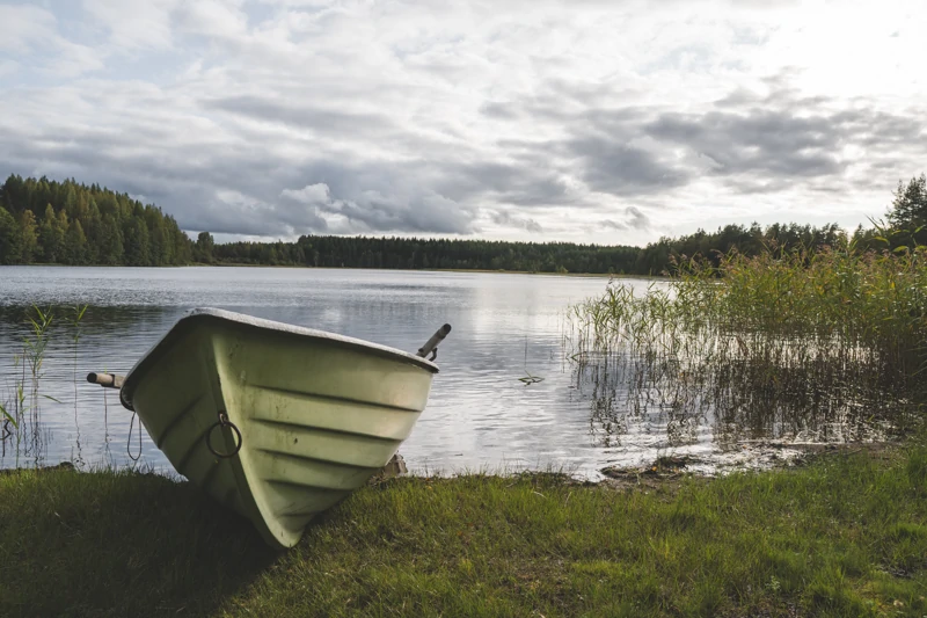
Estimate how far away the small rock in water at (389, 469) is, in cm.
601.2
